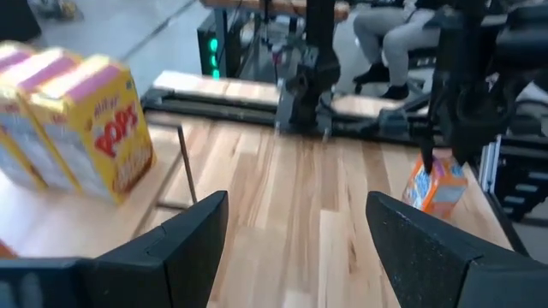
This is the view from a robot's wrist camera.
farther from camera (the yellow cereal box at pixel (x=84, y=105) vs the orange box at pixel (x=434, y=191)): the orange box
